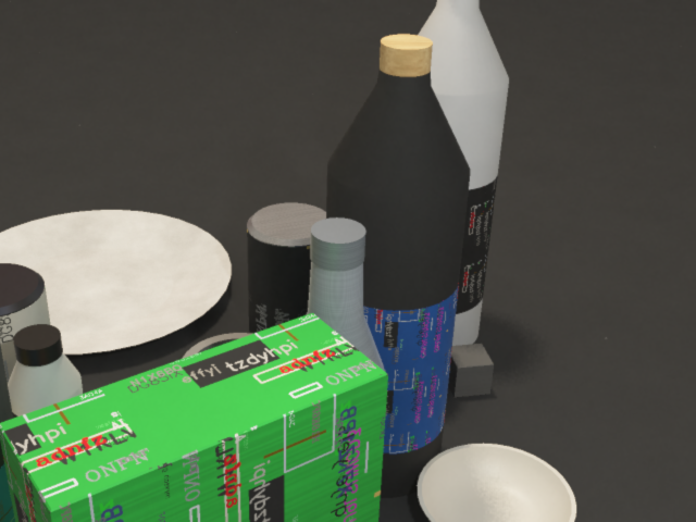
How far is pixel (97, 519) to pixel (137, 232)?
A) 1060 millimetres
B) 3171 millimetres
C) 613 millimetres
D) 1833 millimetres

C

Estimate the distance between the camera and pixel (83, 399).
A) 301 millimetres
B) 627 millimetres
C) 906 millimetres
D) 434 millimetres

D

How far away from the viewer does the plate located at (114, 273) sit?
A) 529 millimetres
B) 919 millimetres
C) 305 millimetres
D) 176 millimetres

B

How far back is the block located at (470, 371) relative to the bottle located at (407, 246), as seen by the camera?
A) 381 millimetres
B) 762 millimetres
C) 191 millimetres

C

How far apart are pixel (83, 399) and pixel (127, 24) in real space, point to point?
A) 2049 millimetres
B) 879 millimetres
C) 1342 millimetres

C

what depth is pixel (505, 383) at
A) 796 millimetres
B) 1241 millimetres

A

How far into the scene is pixel (396, 437), counting from the camera?
A) 357 millimetres
B) 1176 millimetres
C) 196 millimetres
D) 648 millimetres

D

please estimate depth for pixel (127, 24)
A) 771 millimetres
B) 1662 millimetres

B

